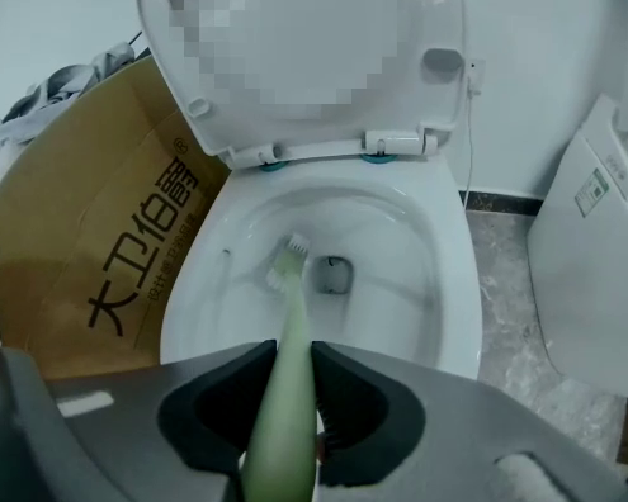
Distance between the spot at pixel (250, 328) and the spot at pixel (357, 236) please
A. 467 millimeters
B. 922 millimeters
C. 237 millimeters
C
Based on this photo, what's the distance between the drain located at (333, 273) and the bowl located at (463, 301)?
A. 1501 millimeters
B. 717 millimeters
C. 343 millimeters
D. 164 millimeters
C
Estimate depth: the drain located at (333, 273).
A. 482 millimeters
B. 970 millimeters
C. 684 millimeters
A
